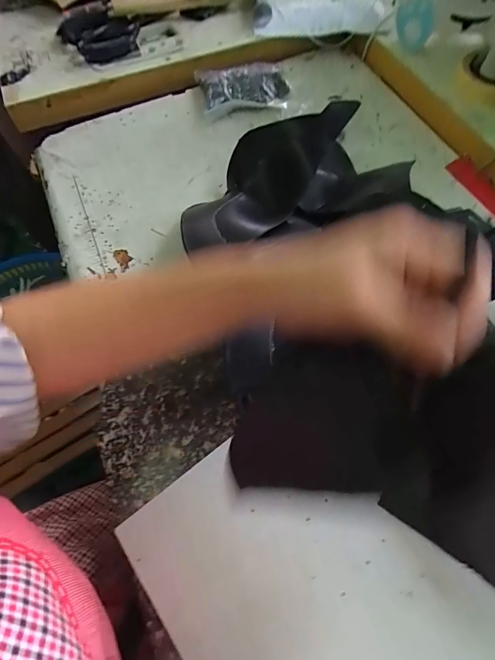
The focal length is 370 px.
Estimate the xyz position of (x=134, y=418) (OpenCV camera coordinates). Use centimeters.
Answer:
(-10.2, 8.0, 34.0)

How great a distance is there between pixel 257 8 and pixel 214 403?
542 millimetres

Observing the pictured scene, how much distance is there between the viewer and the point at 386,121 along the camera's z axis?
1.643ft

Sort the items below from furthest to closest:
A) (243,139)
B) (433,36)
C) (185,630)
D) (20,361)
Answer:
(433,36)
(243,139)
(185,630)
(20,361)

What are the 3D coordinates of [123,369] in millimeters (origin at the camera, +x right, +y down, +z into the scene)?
(-88, 28, 264)

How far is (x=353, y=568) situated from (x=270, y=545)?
59 millimetres

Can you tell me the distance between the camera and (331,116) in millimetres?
385

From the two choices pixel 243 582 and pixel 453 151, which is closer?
pixel 243 582

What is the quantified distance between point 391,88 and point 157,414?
1.766 ft

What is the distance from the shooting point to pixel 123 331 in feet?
0.823

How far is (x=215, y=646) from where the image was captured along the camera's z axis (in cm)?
24.8

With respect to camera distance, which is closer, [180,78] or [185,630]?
[185,630]

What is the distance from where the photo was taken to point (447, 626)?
245mm

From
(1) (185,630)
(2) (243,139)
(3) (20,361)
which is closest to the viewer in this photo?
(3) (20,361)

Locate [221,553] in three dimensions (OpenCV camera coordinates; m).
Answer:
(-0.019, 0.161, 0.270)

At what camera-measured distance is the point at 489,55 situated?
475mm

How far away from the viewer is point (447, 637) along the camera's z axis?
0.242 meters

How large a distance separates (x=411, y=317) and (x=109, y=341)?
18.8cm

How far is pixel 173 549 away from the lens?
27.0 cm

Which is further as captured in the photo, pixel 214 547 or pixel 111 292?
pixel 214 547

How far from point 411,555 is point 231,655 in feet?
0.452

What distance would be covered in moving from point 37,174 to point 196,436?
1.525 ft

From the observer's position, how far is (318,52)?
563 millimetres
